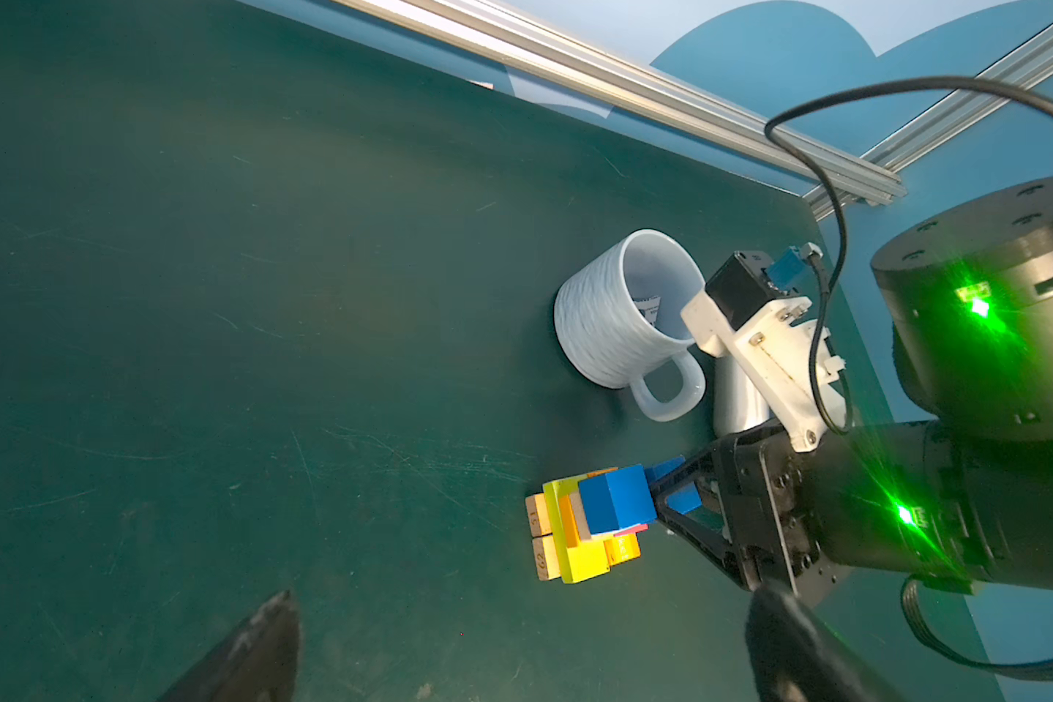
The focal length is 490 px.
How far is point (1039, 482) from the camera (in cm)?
15.1
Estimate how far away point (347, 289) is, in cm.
33.7
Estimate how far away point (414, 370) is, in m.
0.34
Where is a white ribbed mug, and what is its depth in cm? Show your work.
Pixel: (615, 345)
Opposite edges: (595, 260), (698, 402)
Size in pixels = √((698 − 595)² + (402 − 260)²) = 175 px
Actual size ≈ 12.4 cm
Distance from the camera = focal length × actual size ÷ size in pixels = 490 × 12.4 ÷ 175 = 34.7 cm
